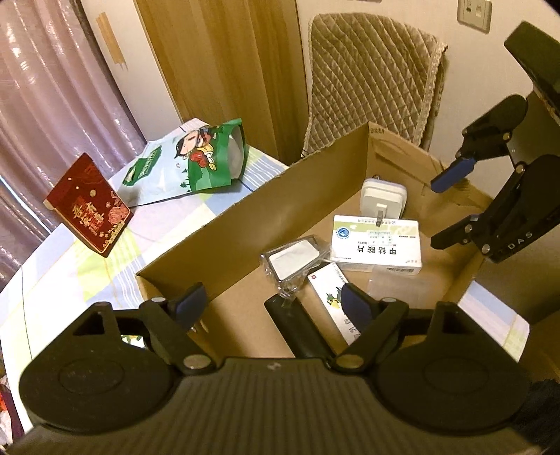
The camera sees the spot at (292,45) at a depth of 0.73 metres.
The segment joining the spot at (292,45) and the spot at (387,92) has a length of 0.38 metres.
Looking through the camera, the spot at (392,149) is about 0.29 metres away.
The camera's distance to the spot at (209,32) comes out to 0.53 metres.
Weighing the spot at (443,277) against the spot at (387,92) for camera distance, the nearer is the spot at (443,277).
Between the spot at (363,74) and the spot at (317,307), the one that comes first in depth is the spot at (317,307).
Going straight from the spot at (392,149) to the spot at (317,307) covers 0.22 metres.
